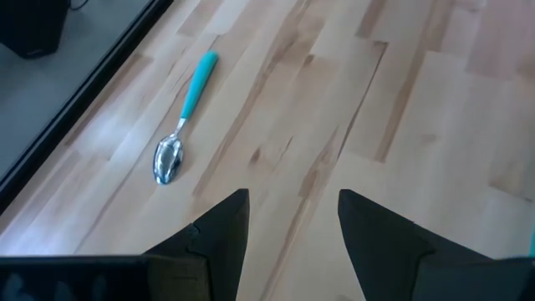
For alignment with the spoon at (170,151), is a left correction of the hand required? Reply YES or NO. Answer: YES
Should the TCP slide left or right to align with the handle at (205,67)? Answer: For alignment with the handle at (205,67), the direction of travel is left.
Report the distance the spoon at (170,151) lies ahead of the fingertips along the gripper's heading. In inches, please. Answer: To be level with the spoon at (170,151), the gripper must still advance 8.0 inches.
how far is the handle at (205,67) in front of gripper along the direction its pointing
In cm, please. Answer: Projected onto the approach axis, the distance from the fingertips to the handle at (205,67) comes to 28.1 centimeters.
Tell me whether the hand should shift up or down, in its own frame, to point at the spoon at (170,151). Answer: In the gripper's own frame, the vertical direction toward the spoon at (170,151) is down.
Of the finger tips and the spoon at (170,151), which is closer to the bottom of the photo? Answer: The finger tips are nearer the bottom of the photo than the spoon at (170,151).
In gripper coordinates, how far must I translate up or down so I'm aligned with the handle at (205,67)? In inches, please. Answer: The TCP, moving up or down in the end effector's frame to center on the handle at (205,67), needs to go 1.6 inches up.
